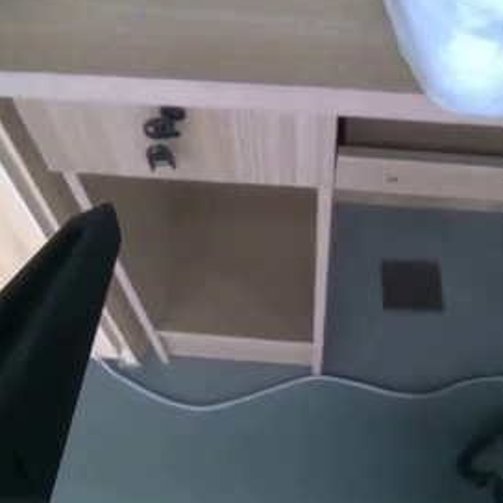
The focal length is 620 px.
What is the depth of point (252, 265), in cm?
110.2
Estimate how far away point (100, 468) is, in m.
1.033
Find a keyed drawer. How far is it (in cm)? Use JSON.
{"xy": [132, 141], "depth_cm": 57.8}
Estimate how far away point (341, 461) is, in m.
1.038
